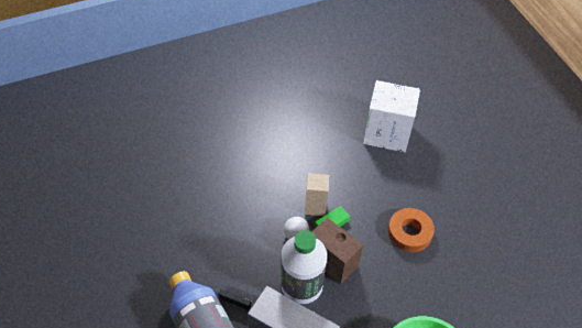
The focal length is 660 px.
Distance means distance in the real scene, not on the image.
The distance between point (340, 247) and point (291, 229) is 93 mm.
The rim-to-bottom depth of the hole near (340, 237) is 5 mm.
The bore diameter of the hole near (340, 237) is 15 mm.
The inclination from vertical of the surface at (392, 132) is 0°.
